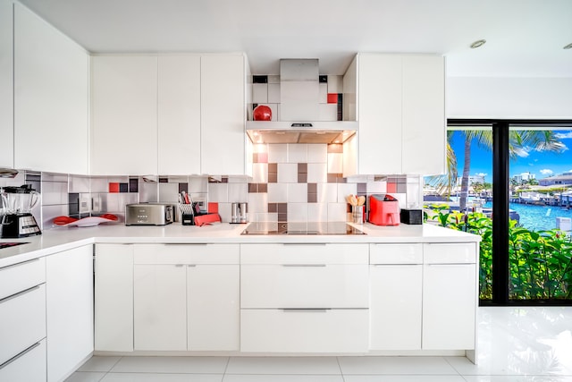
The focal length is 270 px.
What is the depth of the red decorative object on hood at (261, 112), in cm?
212.1
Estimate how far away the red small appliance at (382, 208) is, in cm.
229.3
